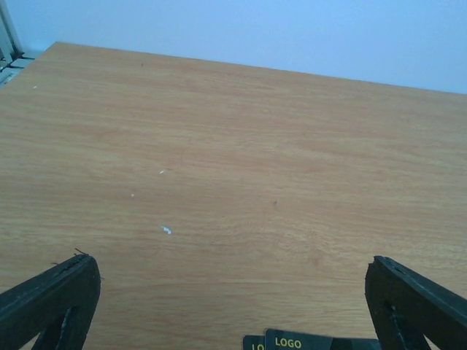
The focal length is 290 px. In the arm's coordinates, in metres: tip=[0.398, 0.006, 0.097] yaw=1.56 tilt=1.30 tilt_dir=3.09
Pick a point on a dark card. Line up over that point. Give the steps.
Dark card: pixel (278, 339)
Going straight down, the gripper lands: below the image
Offset right in the image ≈ 0.039 m
Offset up in the image ≈ 0.010 m
Image right, in the arm's axes = (cos(yaw), sin(yaw)) = (cos(1.56), sin(1.56)) = (0.011, 1.000)
Image up, in the arm's axes = (-sin(yaw), cos(yaw)) = (-1.000, 0.011)
Move = offset right * image right + offset up * image up = 0.039 * (0.011, 1.000) + 0.010 * (-1.000, 0.011) = (-0.010, 0.039) m
Target = tip + move = (0.398, 0.006) + (-0.010, 0.039) = (0.388, 0.045) m
Distance to move = sqrt((-0.010)^2 + 0.039^2) = 0.040 m
Lined up before moving (within 0.02 m)? 0.040 >= 0.02, so no
